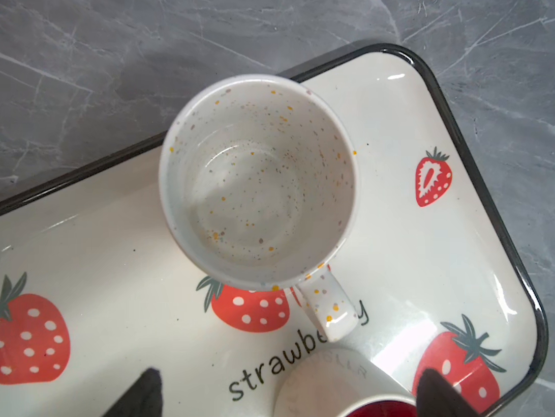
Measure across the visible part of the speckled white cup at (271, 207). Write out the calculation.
Physical size ≈ 8.6 cm
Edge pixels: (163, 210), (356, 206)
Size in the image = √((356 - 163)² + (210 - 206)²) = 193 px
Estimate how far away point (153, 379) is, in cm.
8.9
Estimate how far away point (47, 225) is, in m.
0.213
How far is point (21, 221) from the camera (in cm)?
20.6
